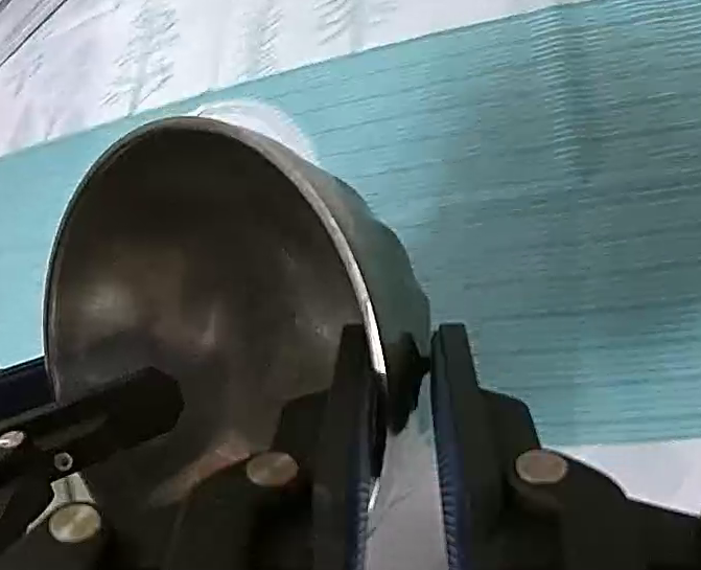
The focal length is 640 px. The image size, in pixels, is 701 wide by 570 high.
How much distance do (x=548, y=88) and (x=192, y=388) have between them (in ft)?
0.78

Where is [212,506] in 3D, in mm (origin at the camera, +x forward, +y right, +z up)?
(77, -18, -28)

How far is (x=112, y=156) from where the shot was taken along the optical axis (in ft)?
0.50

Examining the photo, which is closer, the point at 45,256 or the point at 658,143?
the point at 658,143

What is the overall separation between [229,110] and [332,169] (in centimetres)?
10.9

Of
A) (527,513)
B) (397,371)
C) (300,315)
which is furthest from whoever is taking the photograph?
(300,315)

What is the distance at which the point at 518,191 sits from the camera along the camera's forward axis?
30.5cm

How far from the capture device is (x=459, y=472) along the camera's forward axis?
0.09 metres

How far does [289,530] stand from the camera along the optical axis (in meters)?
0.08

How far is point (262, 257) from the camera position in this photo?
16.4 centimetres

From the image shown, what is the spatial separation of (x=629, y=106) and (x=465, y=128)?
0.09m

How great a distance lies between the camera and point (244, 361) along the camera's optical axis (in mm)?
170

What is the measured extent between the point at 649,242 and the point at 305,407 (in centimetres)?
22.0

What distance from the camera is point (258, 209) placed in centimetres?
15.9

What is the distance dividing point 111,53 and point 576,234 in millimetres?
447

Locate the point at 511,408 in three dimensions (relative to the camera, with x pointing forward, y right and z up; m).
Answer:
(0.099, 0.025, -0.020)

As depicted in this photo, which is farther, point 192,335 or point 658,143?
point 658,143

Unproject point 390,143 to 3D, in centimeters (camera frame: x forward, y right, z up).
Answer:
(35.1, 2.2, 7.9)

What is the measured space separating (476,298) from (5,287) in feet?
1.42

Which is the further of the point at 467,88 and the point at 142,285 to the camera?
the point at 467,88

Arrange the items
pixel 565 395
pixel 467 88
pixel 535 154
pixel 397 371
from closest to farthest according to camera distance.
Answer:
pixel 397 371
pixel 565 395
pixel 535 154
pixel 467 88

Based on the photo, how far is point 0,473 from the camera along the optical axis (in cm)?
12.4

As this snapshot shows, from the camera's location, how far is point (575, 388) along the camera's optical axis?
27.0 cm
